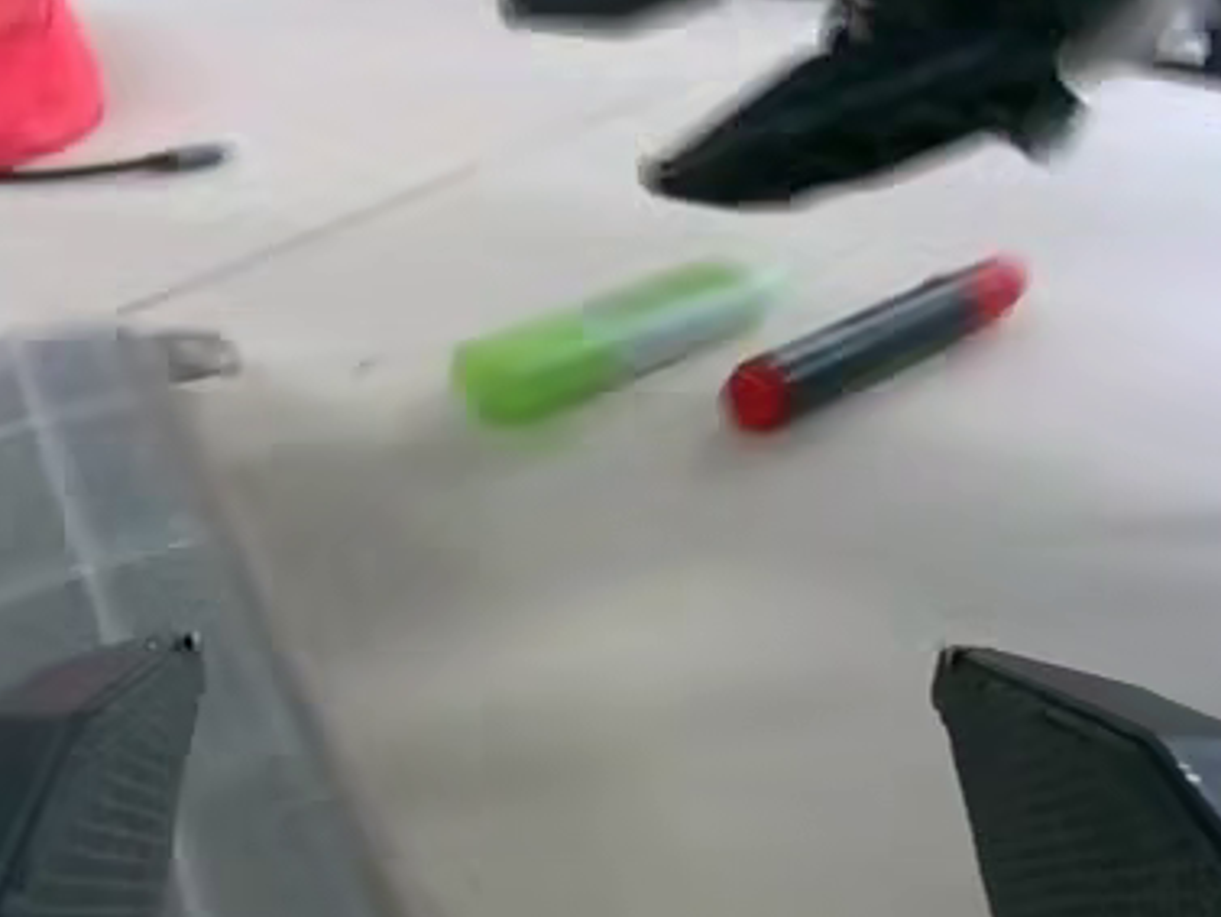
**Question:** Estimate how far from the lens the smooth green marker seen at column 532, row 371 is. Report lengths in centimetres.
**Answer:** 31.8 centimetres.

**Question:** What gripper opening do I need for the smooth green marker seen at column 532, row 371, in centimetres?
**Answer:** 2.2 centimetres.

